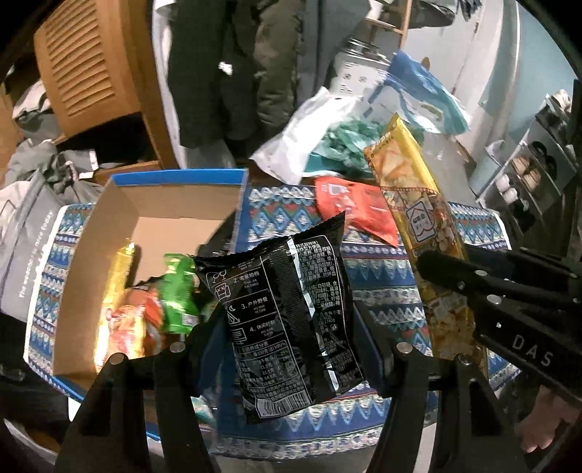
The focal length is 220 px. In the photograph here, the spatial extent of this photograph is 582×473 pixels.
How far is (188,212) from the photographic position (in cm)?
33.1

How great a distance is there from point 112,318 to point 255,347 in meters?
0.22

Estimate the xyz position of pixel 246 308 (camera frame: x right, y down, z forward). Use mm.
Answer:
(-20, 29, 97)

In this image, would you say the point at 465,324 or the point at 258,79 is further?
the point at 258,79

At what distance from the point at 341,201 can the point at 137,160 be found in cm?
81.9

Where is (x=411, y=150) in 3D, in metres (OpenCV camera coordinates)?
(0.079, -0.062, 0.120)

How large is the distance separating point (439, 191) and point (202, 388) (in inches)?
6.10

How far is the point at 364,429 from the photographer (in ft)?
0.64

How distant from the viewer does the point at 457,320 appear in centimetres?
10.4

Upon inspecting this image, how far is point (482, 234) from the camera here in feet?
1.24

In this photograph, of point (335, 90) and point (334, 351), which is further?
point (335, 90)

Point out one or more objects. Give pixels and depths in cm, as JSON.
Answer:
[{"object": "open box", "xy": [153, 207], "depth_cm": 31.7}, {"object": "black snack bag", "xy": [286, 320], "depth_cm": 9.9}]

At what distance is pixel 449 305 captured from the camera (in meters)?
0.11

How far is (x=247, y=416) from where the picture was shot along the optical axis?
91mm

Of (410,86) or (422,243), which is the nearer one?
(422,243)

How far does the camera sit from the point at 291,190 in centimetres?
36.4

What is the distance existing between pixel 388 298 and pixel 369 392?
0.472 ft

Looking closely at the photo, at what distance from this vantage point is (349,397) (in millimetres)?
227
